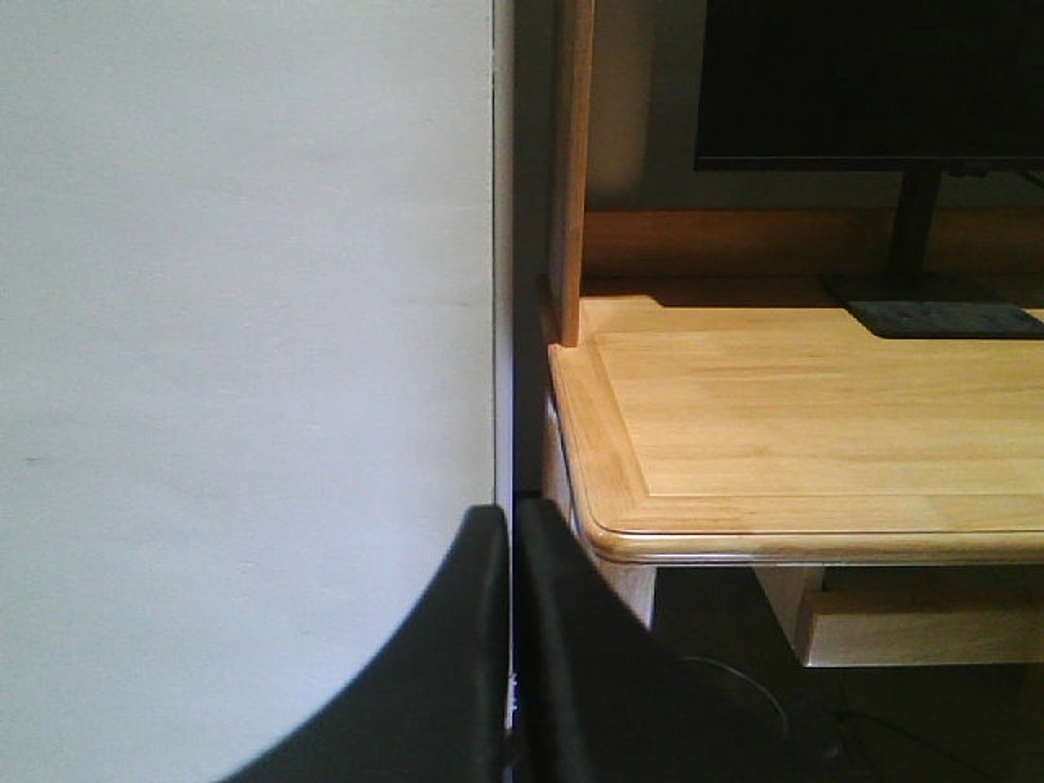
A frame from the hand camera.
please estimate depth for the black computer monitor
76.6 centimeters.
